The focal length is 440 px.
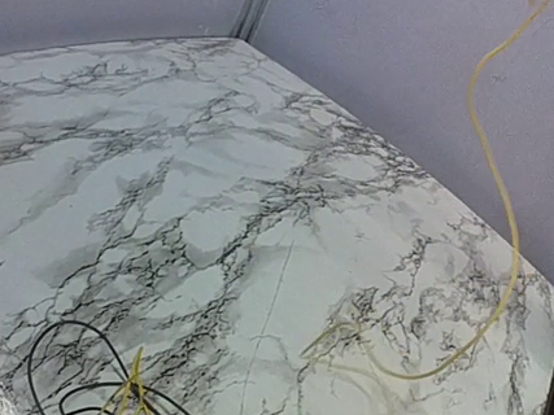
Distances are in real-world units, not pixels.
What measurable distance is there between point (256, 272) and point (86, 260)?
0.13 metres

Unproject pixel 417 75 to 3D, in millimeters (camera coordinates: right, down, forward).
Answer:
(222, -208, 649)

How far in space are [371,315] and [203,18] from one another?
0.60 metres

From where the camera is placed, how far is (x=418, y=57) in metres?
0.64

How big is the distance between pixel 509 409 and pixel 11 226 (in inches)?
17.48

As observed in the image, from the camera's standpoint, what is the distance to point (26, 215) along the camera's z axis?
0.29 meters

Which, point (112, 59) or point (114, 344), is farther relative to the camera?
point (112, 59)

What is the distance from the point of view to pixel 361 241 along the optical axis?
0.43 metres

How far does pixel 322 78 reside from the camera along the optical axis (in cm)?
75.3

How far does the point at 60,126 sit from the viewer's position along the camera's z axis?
1.269ft

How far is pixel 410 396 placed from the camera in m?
0.30

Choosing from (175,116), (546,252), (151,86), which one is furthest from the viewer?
(546,252)

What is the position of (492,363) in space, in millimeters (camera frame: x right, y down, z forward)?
(209, 144, 367)

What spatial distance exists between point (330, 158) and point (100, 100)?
0.912ft

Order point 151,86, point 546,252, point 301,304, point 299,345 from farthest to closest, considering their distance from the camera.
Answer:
point 546,252 → point 151,86 → point 301,304 → point 299,345

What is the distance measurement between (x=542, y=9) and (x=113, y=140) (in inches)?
22.93

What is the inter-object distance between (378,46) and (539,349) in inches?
19.94

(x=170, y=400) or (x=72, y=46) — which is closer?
(x=170, y=400)

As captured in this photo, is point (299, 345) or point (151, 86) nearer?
point (299, 345)

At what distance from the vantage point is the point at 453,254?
1.584ft

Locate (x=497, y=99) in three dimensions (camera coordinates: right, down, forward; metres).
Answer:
(0.326, -0.162, 0.581)

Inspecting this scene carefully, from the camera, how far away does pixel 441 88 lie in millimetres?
630

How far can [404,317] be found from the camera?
0.37m
